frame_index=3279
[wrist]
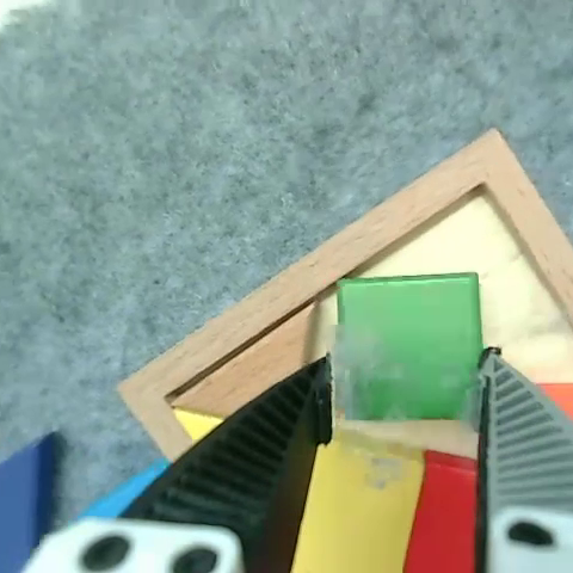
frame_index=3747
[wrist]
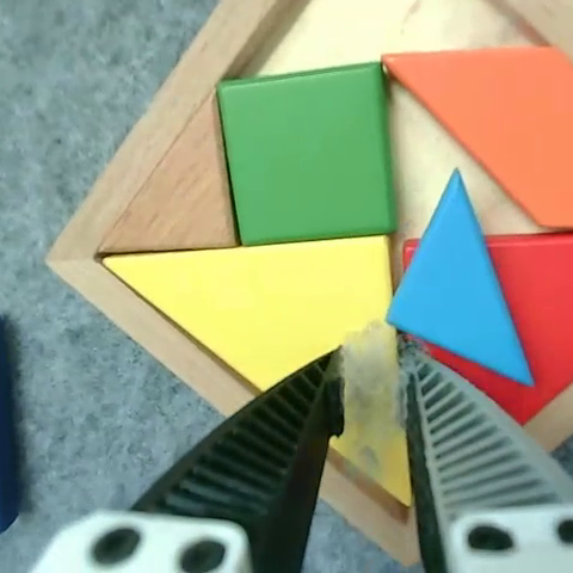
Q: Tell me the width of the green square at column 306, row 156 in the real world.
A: Approximately 3.6 cm.
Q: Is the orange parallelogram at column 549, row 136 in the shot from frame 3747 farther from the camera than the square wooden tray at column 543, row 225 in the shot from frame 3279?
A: No.
